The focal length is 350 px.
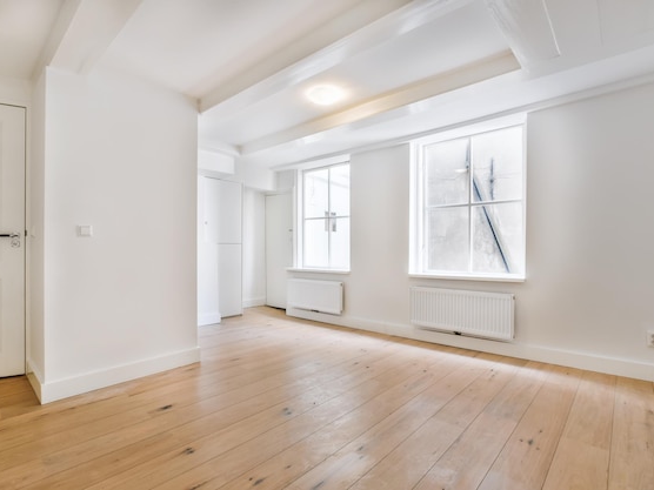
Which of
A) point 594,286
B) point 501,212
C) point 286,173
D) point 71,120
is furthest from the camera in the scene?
point 286,173

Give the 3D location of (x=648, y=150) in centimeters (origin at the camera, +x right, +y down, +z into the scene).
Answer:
(263, -77, 287)

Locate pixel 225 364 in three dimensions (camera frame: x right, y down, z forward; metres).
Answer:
(-0.95, 1.12, 3.26)

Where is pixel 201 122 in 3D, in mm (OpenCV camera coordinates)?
(-1380, -1347, 3824)

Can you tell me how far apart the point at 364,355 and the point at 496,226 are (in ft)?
6.57

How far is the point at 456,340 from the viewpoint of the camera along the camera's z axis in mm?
3900

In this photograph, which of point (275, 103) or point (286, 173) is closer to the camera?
point (275, 103)

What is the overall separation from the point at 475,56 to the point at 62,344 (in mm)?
3772

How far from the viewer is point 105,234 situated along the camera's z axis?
276cm

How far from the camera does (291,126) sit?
4239 mm

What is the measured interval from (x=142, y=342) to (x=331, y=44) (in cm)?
275

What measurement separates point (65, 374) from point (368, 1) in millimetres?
3235

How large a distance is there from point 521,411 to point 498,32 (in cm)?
256

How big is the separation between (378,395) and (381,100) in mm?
2664

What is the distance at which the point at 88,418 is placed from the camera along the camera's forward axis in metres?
2.22

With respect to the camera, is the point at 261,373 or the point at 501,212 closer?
the point at 261,373

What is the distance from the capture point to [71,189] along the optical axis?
2.61m

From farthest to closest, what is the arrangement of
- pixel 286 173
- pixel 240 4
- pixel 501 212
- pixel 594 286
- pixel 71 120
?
pixel 286 173 → pixel 501 212 → pixel 594 286 → pixel 71 120 → pixel 240 4

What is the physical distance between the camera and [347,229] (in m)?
5.22

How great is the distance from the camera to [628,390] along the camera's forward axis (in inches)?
105

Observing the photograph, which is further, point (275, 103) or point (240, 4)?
point (275, 103)

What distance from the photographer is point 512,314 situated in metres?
3.49

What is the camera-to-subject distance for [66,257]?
2.59 m
